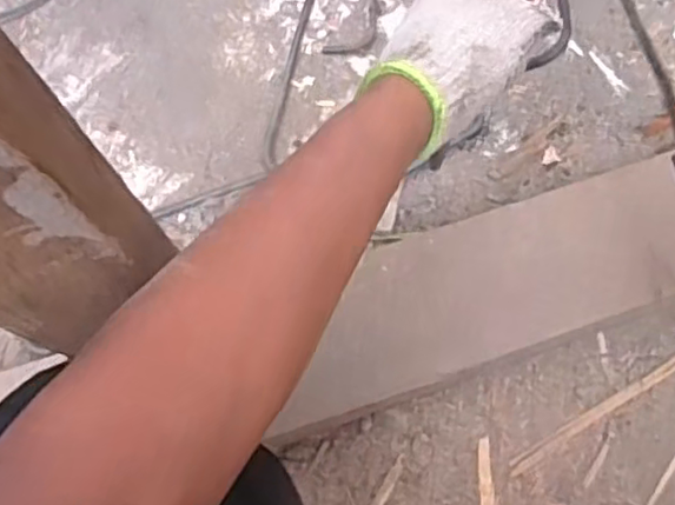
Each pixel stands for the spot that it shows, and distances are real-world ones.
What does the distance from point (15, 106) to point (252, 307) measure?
11.5 cm

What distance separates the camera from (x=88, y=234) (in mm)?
285

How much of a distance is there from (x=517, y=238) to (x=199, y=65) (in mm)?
372

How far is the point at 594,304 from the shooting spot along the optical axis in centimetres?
60.2

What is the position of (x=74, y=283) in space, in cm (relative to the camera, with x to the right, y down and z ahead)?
(-10.6, 1.0, 32.1)

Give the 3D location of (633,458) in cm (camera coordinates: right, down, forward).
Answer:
(24.5, 16.6, 63.1)

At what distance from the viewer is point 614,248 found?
2.008ft

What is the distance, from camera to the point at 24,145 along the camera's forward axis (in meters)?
0.225

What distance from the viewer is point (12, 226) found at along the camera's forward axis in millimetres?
259

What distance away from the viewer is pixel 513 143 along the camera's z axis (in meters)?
0.709

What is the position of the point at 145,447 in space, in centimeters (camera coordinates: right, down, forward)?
(-6.4, 6.4, 27.4)

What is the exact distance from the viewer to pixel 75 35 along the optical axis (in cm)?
78.9

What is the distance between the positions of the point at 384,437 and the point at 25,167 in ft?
1.554

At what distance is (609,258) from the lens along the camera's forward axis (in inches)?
24.02

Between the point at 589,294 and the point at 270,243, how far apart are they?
0.376 m

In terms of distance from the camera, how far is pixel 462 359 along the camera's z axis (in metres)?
0.602
